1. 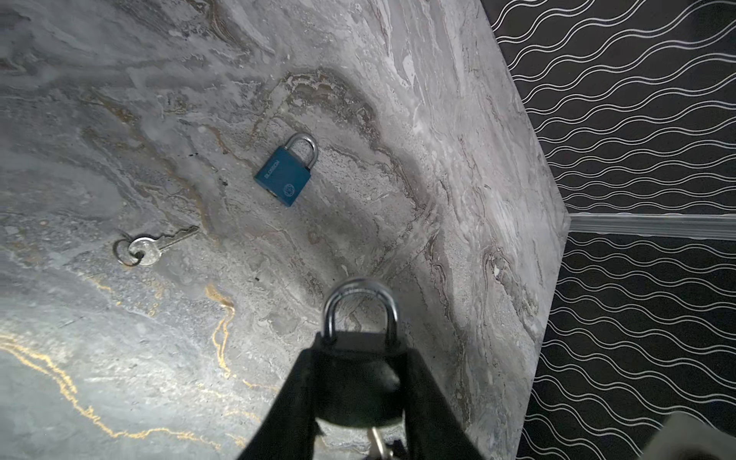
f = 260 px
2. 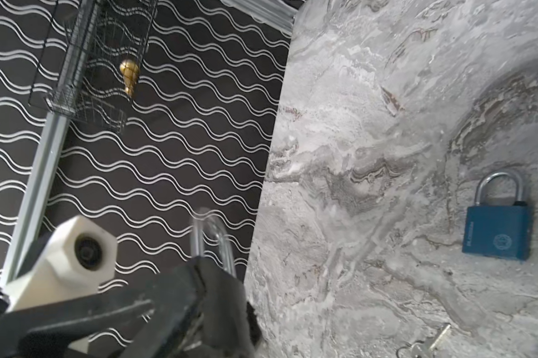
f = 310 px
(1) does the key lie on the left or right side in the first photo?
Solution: Left.
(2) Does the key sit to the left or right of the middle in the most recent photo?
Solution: Right.
